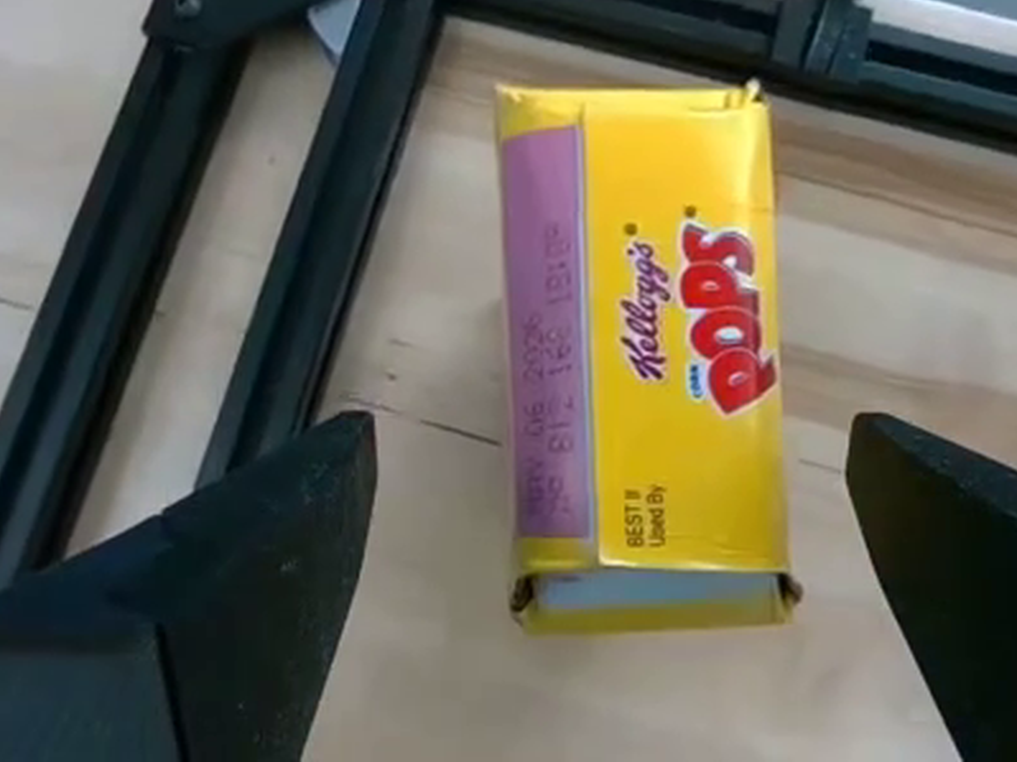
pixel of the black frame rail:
[340, 228]
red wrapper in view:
NO
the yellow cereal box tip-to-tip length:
7.4cm
